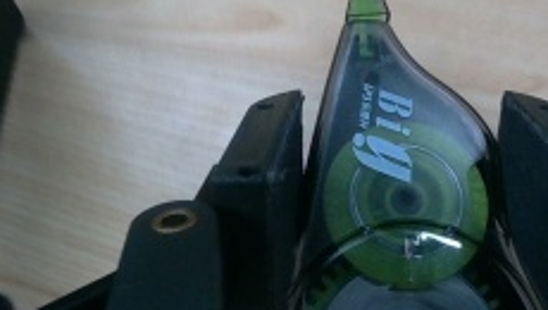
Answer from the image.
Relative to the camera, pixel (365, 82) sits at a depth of 9 cm.
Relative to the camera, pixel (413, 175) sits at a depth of 8 cm.
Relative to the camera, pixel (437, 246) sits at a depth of 7 cm.
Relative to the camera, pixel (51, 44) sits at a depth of 18 cm.
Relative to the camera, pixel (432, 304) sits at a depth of 7 cm.
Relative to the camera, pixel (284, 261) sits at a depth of 8 cm.
